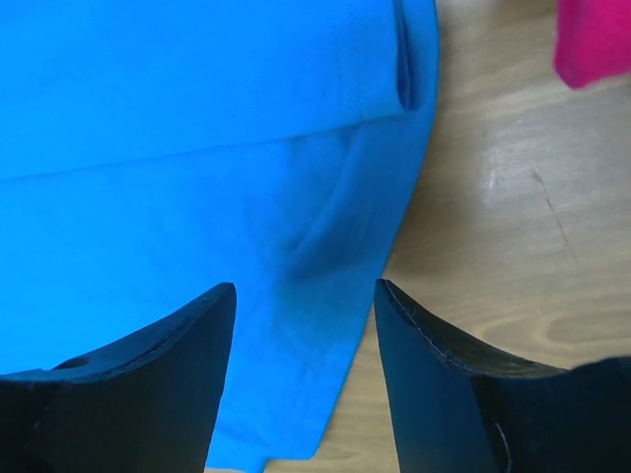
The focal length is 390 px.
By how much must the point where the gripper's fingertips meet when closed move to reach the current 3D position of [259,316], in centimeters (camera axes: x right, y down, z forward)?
(-2.3, 1.8, 3.9)

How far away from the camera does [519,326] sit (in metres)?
0.15

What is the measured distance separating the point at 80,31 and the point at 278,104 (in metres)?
0.08

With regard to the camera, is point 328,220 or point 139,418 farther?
point 328,220

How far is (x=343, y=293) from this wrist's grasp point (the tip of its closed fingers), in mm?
27

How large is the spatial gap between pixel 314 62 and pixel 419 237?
74 millimetres

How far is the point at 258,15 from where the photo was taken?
12.9 cm

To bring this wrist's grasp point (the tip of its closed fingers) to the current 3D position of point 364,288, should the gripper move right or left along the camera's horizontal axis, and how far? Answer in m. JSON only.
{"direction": "right", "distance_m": 0.025}

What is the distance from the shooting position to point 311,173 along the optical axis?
5.87 inches

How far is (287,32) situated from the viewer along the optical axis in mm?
129

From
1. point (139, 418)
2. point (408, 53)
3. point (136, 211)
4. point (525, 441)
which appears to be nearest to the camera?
point (525, 441)

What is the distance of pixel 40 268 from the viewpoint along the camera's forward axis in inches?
8.49

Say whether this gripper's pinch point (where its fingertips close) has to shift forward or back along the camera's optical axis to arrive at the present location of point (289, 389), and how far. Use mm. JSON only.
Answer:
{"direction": "forward", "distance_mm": 57}

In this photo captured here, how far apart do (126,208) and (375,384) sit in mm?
146

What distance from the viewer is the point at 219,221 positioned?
0.558 ft

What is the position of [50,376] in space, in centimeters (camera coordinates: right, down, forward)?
(-4.1, 2.1, 5.9)

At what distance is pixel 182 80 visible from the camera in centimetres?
14.6

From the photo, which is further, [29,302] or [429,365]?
[29,302]

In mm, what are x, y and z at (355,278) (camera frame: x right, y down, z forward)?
(16, 16, 164)

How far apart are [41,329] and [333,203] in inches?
8.32

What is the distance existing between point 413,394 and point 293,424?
147mm

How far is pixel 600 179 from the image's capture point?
0.410 ft

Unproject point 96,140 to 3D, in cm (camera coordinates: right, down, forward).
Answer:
(-9.7, -4.3, 16.9)

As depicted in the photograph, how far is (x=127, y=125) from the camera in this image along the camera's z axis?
161mm

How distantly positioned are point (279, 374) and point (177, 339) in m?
0.12

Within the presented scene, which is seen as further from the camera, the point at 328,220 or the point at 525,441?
the point at 328,220

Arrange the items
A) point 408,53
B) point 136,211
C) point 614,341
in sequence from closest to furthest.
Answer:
point 408,53 < point 614,341 < point 136,211
